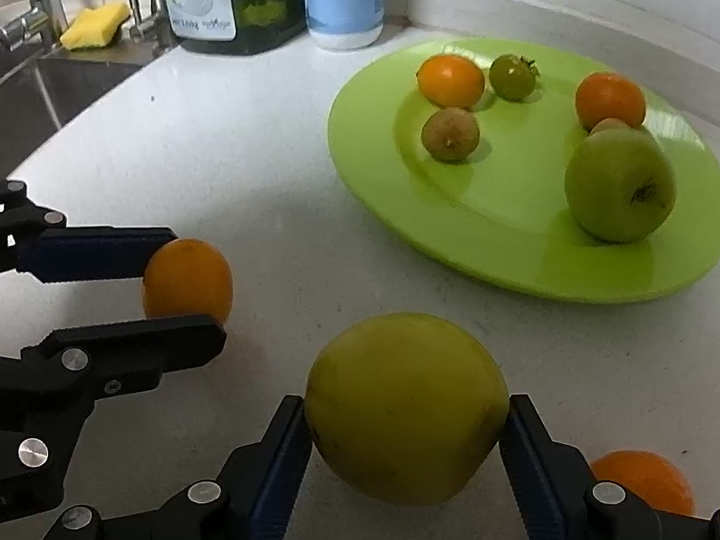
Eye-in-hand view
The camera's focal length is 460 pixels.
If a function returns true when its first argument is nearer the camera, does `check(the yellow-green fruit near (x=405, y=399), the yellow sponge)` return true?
Yes
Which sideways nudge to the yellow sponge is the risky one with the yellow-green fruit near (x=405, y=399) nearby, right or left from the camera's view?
Right
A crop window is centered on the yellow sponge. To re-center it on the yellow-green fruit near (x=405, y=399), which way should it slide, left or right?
Right
